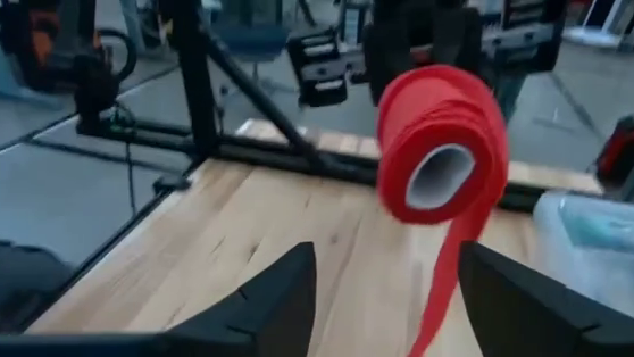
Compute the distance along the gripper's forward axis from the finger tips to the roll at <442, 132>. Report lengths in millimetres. 32 millimetres
